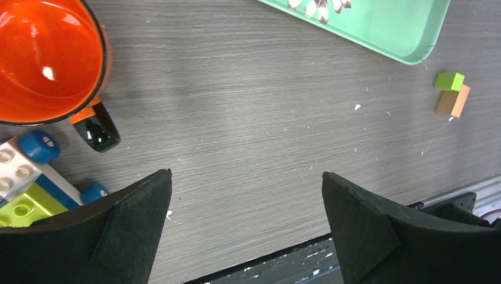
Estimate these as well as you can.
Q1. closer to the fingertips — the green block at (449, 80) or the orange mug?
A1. The orange mug

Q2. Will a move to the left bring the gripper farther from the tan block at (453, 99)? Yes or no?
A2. Yes

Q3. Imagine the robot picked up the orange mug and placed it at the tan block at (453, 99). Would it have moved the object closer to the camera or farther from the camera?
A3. Farther

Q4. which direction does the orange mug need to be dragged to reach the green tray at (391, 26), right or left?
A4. Right

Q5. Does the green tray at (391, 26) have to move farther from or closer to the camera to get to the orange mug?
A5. Closer

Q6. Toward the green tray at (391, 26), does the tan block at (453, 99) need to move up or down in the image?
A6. Up

